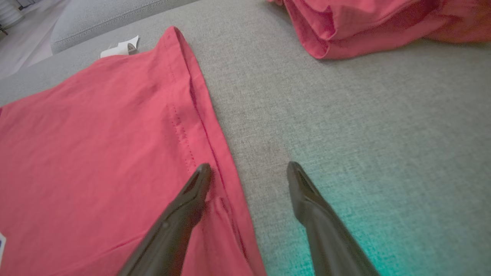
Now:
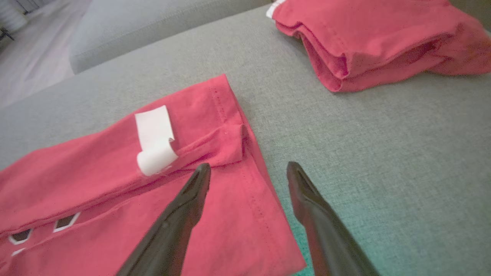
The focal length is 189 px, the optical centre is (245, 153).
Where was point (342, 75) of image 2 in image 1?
[328, 35]
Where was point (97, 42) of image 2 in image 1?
[79, 28]
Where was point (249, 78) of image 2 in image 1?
[224, 48]
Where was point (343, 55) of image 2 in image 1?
[328, 9]
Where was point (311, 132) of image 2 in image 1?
[291, 103]
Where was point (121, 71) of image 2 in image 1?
[90, 48]
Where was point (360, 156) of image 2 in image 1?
[349, 130]
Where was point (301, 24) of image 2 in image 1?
out of view
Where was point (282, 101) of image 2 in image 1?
[260, 70]
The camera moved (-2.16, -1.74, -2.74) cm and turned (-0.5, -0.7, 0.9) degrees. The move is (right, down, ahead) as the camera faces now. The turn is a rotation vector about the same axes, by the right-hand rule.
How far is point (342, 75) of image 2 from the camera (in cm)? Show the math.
Same point in image 1: (328, 35)
Lens distortion: small
Corrected for the turn = (328, 35) rotated by (0.5, 0.7, -0.9) degrees = (329, 31)
Shift in y = 31 - 75 = -44 px
Pixels from centre = 31 - 153 = -122 px
Depth = (focal length * move down - pixels from centre * move ahead) / shift = (189 * (-1.74) - (-122) * (-2.74)) / (-44) = (-328.86 - 334.28) / (-44) = -663.14 / (-44) = 15.1 cm
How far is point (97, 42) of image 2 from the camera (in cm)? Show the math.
Same point in image 1: (79, 28)
Lens distortion: too large to triangulate
Estimated depth ~ 43.7 cm
